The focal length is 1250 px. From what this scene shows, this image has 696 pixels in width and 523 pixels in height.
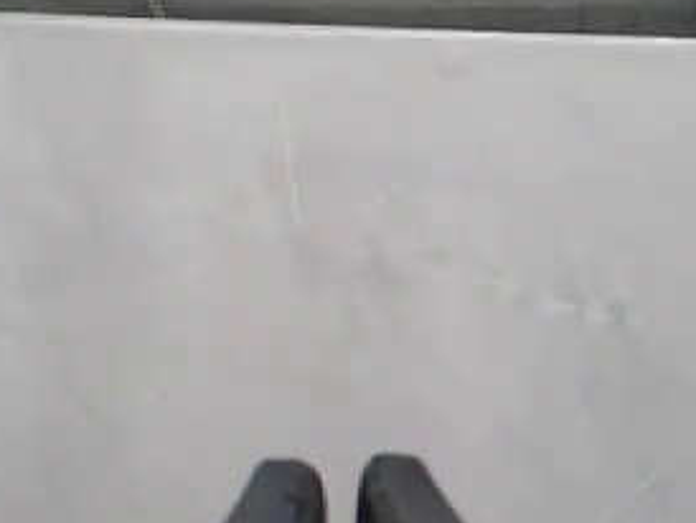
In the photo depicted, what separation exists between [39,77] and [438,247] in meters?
0.33

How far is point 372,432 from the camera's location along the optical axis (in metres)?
0.84

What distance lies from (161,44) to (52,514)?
13.91 inches

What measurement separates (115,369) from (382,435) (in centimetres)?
19.2

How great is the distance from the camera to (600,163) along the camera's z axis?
0.88 metres

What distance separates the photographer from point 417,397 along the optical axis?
83.9cm

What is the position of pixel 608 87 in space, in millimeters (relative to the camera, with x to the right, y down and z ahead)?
(184, -123, 894)

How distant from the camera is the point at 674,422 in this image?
0.82 m

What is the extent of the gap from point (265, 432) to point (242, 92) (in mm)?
253

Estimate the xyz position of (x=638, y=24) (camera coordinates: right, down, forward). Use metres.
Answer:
(1.086, -0.889, 4.729)

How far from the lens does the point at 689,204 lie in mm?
863

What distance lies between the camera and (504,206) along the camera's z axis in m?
0.87

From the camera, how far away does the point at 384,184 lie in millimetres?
887

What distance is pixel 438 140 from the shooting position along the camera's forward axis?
2.932 ft

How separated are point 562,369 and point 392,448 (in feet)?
0.41

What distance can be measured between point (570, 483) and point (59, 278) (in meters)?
0.38

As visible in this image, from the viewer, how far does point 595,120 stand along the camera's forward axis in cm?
88.6

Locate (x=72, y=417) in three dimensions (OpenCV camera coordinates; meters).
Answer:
(-0.190, 0.108, 0.860)
